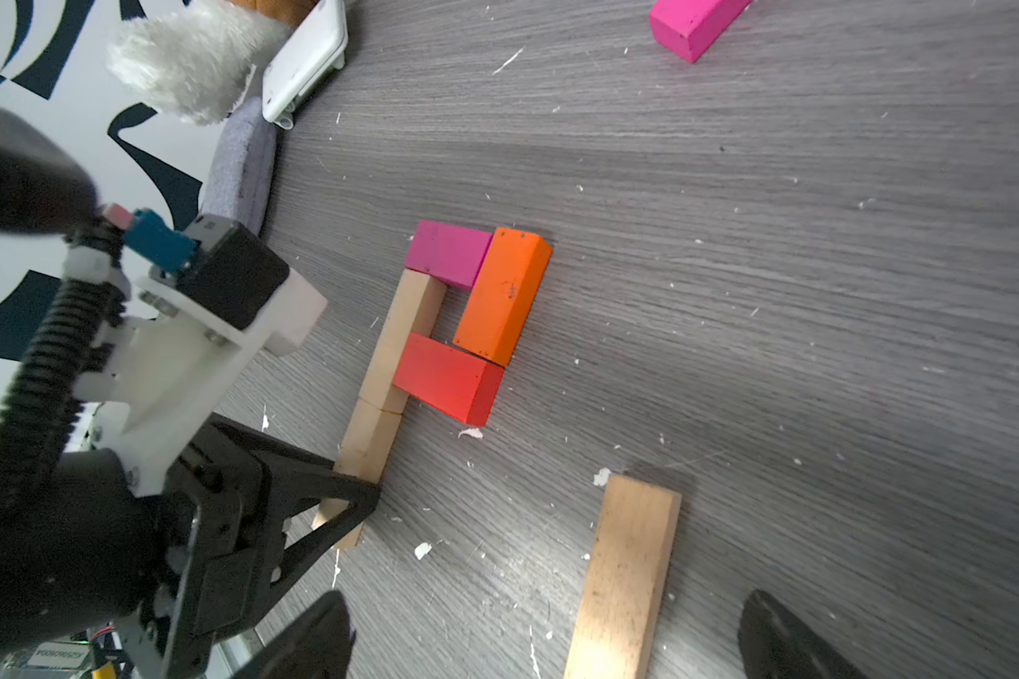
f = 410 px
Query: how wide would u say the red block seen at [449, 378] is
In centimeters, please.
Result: 3.0cm.
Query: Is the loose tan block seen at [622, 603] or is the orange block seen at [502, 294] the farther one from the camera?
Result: The orange block.
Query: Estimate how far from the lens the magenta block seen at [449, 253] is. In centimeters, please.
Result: 22.5cm.
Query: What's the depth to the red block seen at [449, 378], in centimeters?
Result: 20.5cm.
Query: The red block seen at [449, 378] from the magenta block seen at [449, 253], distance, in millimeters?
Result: 67mm.
